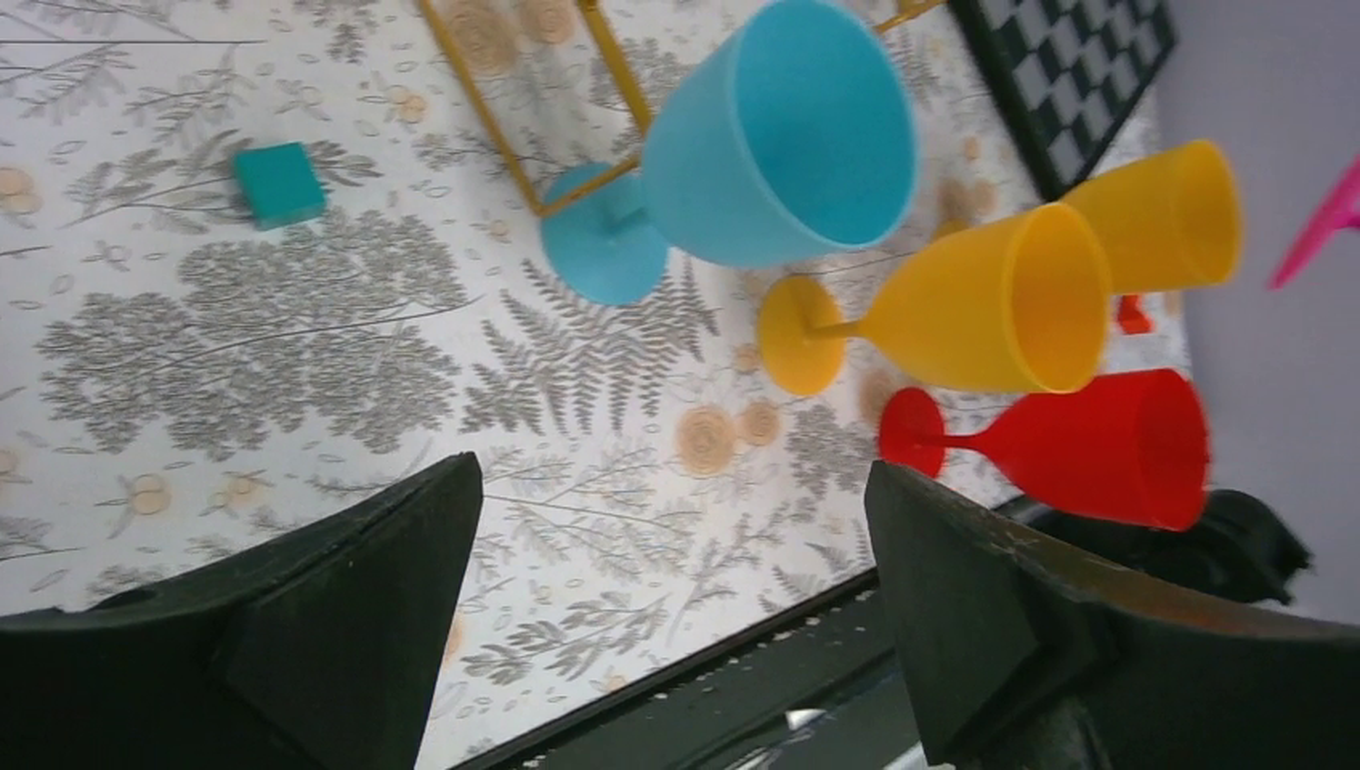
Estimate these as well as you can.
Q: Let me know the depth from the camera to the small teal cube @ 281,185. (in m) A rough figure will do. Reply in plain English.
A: Somewhere near 0.26 m.
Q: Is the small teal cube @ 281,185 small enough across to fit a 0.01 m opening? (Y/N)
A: N
